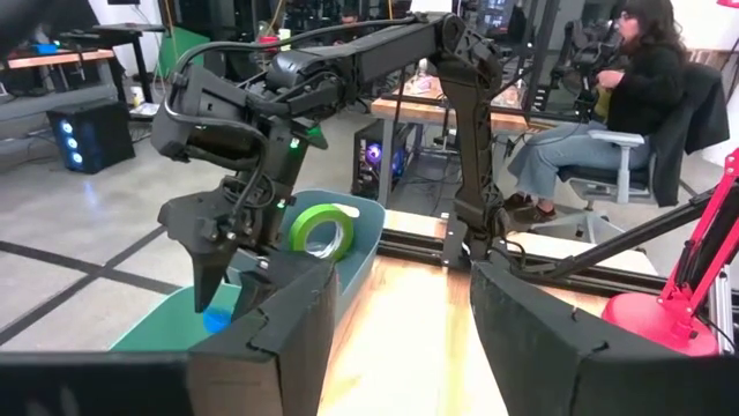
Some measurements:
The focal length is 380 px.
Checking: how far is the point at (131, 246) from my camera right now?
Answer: 82.6 in
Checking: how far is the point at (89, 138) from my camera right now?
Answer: 111.0 in
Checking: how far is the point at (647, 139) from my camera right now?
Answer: 70.8 in
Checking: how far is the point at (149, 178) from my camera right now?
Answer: 112.9 in
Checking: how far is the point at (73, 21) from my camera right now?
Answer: 130.7 in
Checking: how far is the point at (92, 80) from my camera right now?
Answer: 122.3 in
